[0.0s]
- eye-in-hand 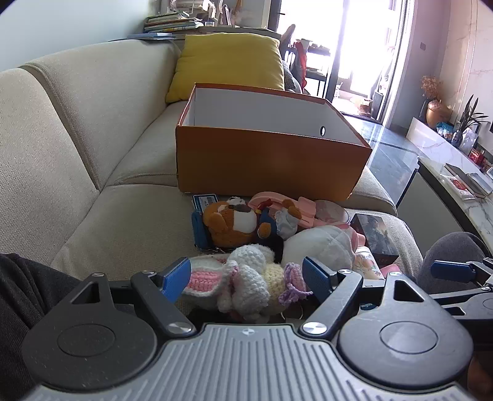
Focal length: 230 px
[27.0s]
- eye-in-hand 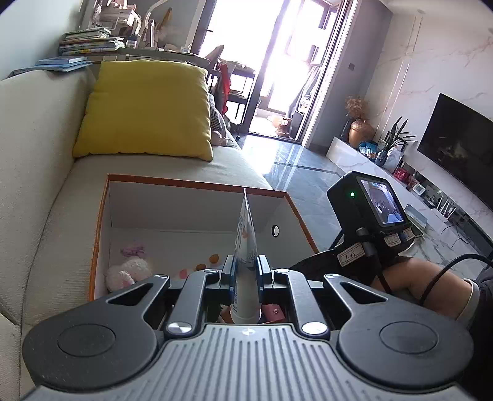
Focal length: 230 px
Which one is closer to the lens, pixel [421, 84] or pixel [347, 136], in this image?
pixel [421, 84]
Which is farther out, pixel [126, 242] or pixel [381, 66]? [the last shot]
pixel [381, 66]
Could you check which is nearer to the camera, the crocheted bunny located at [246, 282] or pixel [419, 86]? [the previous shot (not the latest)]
the crocheted bunny located at [246, 282]
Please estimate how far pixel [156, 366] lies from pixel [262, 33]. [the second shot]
around 274.6 centimetres
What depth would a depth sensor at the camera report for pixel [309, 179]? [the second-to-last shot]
around 35.7 centimetres
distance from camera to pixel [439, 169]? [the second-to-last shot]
around 68.8 centimetres
